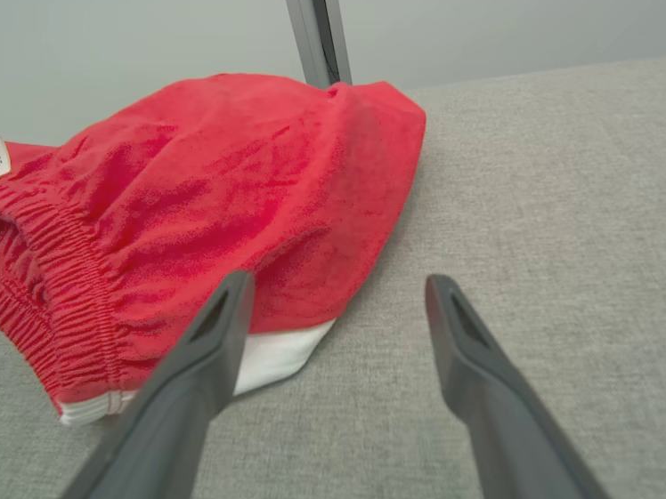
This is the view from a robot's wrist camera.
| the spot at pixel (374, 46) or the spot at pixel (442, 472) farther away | the spot at pixel (374, 46) |
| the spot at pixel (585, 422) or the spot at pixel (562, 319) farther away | the spot at pixel (562, 319) |
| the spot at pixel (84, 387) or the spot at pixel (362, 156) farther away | the spot at pixel (362, 156) |
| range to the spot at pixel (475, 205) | 0.21 meters |
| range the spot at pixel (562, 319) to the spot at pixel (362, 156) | 0.10 meters |
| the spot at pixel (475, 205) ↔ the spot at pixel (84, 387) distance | 0.18 meters |
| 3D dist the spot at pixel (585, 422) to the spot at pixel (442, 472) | 0.05 meters |
